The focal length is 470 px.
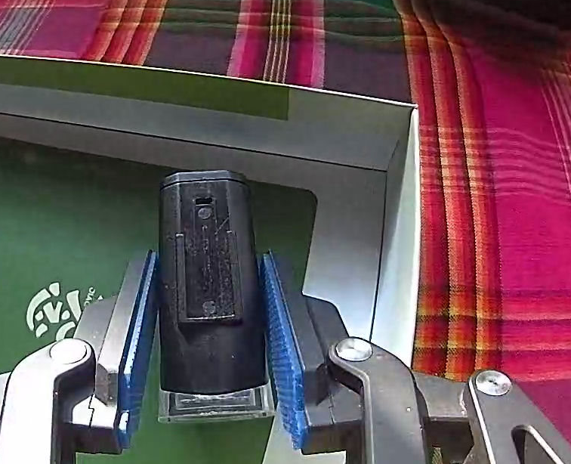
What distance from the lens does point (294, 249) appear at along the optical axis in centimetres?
14.5

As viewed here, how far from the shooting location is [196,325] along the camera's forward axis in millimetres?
106

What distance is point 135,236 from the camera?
0.471ft

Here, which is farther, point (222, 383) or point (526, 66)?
point (526, 66)

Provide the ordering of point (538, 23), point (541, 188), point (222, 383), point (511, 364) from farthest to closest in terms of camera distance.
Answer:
point (538, 23) → point (541, 188) → point (511, 364) → point (222, 383)

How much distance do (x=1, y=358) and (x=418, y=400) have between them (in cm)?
11.9

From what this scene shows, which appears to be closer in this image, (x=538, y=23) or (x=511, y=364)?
(x=511, y=364)

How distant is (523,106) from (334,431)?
162mm

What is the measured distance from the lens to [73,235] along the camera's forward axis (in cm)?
14.2

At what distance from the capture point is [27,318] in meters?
0.129

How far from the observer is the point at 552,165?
166 millimetres

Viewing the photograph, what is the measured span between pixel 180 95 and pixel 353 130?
5.4 centimetres

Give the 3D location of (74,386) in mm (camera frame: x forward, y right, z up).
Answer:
(75, -36, -29)

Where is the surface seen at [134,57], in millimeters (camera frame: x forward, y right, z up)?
(181, -64, 74)

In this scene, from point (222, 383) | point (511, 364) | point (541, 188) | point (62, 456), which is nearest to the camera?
point (62, 456)

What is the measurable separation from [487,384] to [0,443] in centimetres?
8.3

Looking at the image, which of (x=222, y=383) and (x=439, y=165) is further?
(x=439, y=165)

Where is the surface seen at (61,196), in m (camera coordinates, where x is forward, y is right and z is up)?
(0.148, -0.077, 0.011)

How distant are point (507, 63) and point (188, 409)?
7.49 inches

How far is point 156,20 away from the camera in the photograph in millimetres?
192

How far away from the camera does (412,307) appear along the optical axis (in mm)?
104

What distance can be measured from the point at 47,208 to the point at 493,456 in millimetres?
148

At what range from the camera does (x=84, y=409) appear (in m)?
0.072
